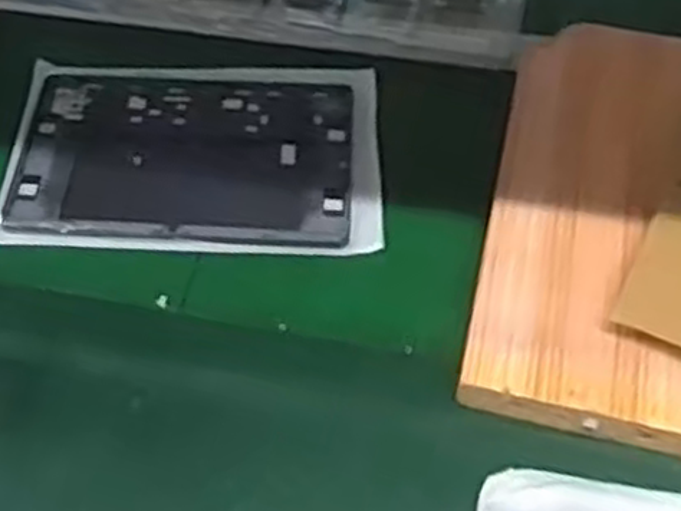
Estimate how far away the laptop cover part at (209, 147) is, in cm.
77.1
